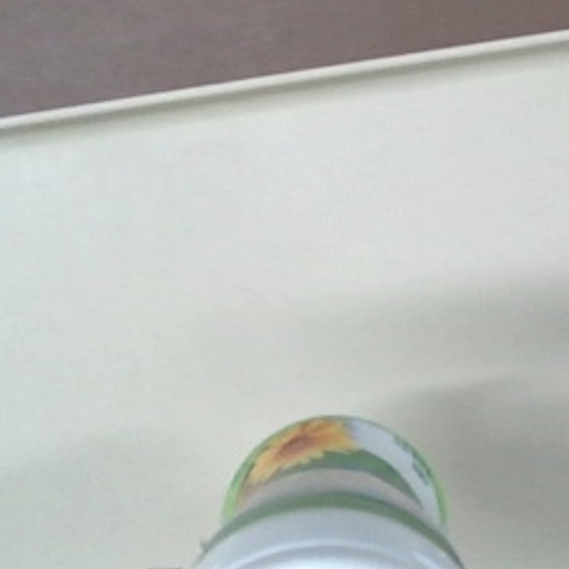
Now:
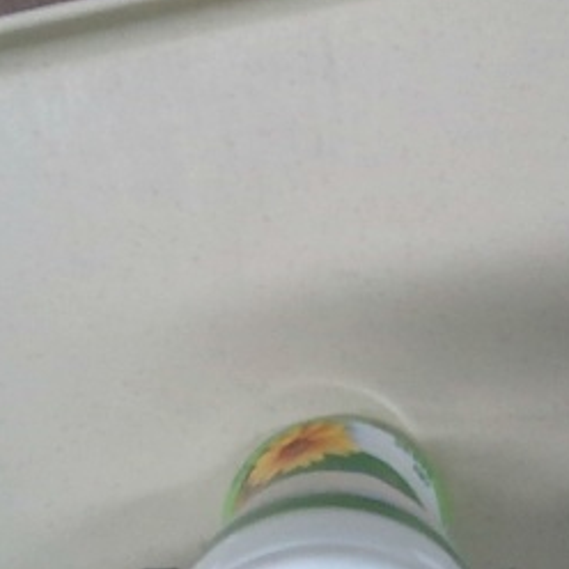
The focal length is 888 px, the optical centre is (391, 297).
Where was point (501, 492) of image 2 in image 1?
hidden
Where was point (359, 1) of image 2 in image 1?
[259, 113]
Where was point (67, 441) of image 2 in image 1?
[56, 388]
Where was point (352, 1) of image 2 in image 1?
[254, 113]
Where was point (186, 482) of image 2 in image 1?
[133, 419]
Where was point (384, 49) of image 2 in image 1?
[274, 145]
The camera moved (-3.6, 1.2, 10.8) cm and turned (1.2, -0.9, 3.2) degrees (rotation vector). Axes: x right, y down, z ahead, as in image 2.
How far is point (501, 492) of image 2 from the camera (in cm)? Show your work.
In image 1: hidden, so can't triangulate
Depth by eye ≈ 20.6 cm
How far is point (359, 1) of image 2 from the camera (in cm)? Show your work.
In image 1: (259, 113)
Lens distortion: small
With the camera's turn undone = (259, 113) rotated by (-1.2, 0.9, -3.2) degrees = (264, 140)
Shift in y = 140 − 1 = 139 px
Pixels from centre = 140 − 297 = -157 px
Depth = (focal length × move down − pixels from centre × move ahead) / shift = (888 × 1.2 − (-157) × 10.8) / 139 = (1065.6 − (-1695.6)) / 139 = 2761.2 / 139 = 19.9 cm
